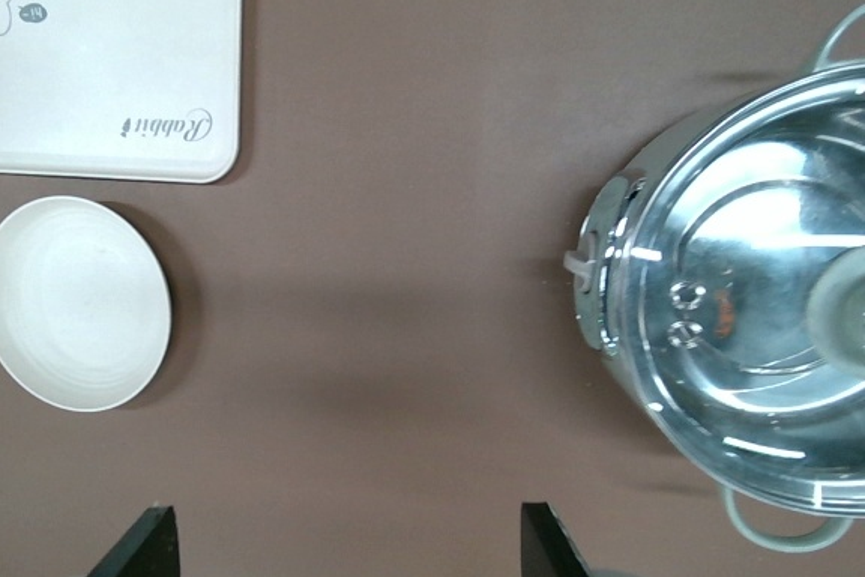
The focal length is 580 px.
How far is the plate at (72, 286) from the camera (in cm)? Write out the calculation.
Actual size ≈ 20.0 cm
Opposite edges: (74, 197), (74, 410)
Apparent size = 410 − 197 = 213 px
Distance = focal length × actual size ÷ apparent size = 580 × 20.0 ÷ 213 = 54.5 cm
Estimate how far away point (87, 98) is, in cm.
51.3
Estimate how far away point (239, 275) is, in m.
0.512
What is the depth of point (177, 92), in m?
0.495
